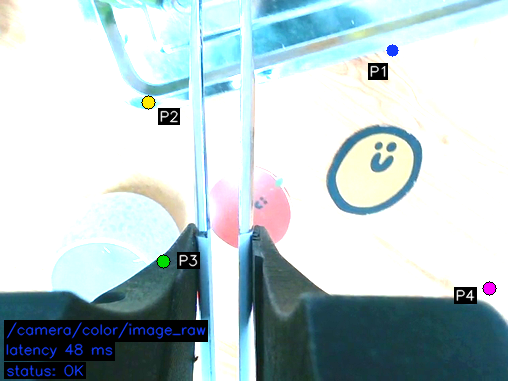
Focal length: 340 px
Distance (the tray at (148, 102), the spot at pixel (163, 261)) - 7.9in.
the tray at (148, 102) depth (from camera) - 10.6in.
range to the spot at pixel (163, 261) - 4.0in.
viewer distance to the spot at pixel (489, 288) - 15.0in.
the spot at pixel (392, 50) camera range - 11.1in.
